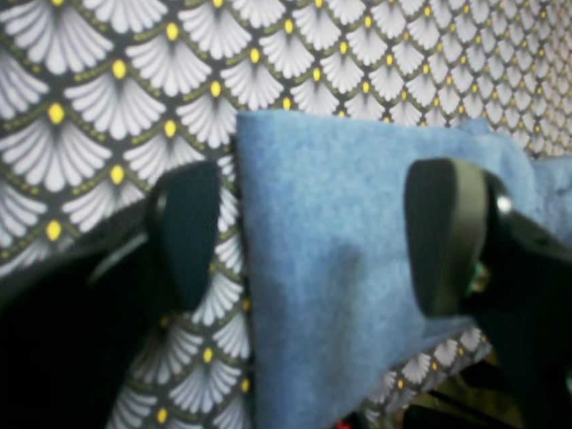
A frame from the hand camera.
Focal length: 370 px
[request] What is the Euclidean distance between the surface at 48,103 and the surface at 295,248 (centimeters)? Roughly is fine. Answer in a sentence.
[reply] That's roughly 10 cm.
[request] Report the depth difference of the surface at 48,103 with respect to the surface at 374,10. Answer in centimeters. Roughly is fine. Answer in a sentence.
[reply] Depth difference is -9 cm.
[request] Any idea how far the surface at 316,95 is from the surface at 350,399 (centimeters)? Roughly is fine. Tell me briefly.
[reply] Around 15 cm.
